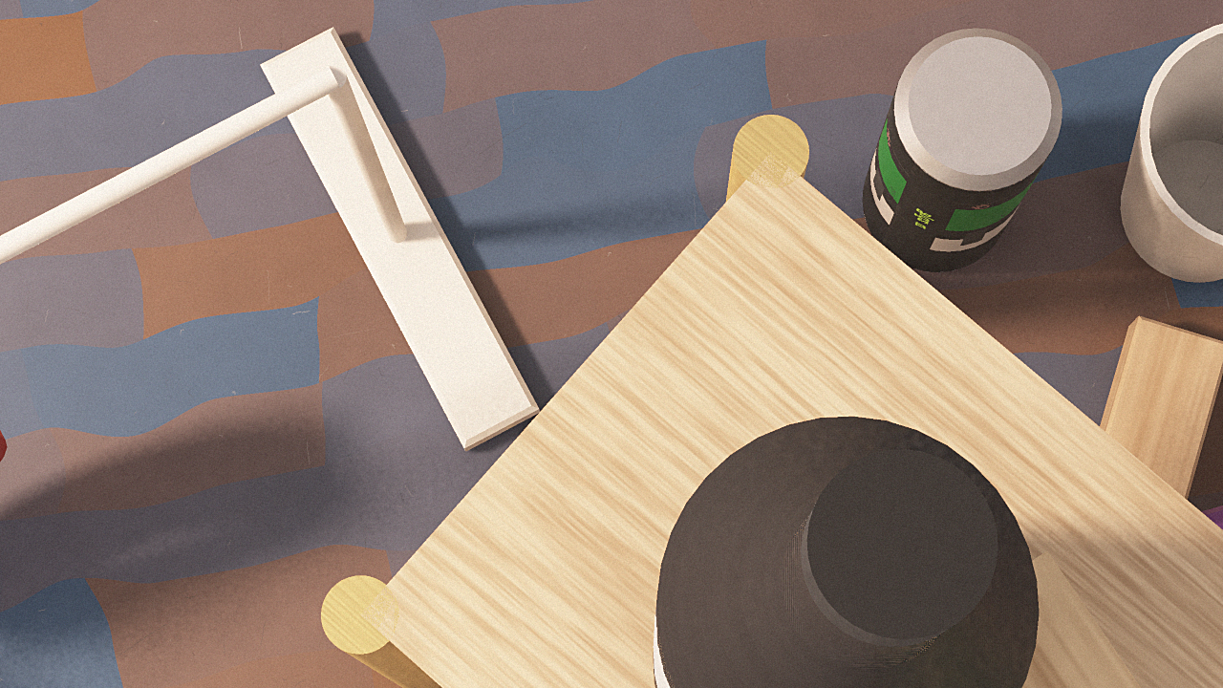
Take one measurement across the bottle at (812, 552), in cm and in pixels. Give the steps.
Actual size ≈ 7.2 cm
Edge pixels: (664, 552), (1029, 552)
Size in the image = 1029 - 664 = 365 px
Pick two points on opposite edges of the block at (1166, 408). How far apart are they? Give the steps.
Actual size ≈ 3.6 cm
Edge pixels: (1109, 392), (1208, 420)
Size in the image = sqrt((1208 - 1109)^2 + (420 - 392)^2) = 103 px
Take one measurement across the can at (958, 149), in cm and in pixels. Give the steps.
Actual size ≈ 5.3 cm
Edge pixels: (889, 108), (1027, 191)
Size in the image = sqrt((1027 - 889)^2 + (191 - 108)^2) = 161 px
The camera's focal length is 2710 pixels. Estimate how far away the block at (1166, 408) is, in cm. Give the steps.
Distance from the camera = focal length * actual size / size in the image = 2710 * 3.6 / 103 = 94.7 cm
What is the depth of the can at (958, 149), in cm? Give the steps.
Distance from the camera = focal length * actual size / size in the image = 2710 * 5.3 / 161 = 89.2 cm
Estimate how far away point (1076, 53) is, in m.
0.994
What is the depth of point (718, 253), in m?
0.742
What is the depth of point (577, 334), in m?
0.977
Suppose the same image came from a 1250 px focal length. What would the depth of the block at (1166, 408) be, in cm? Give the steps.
Distance from the camera = focal length * actual size / size in the image = 1250 * 3.6 / 103 = 43.7 cm
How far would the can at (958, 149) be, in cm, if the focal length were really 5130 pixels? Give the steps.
Distance from the camera = focal length * actual size / size in the image = 5130 * 5.3 / 161 = 168.9 cm
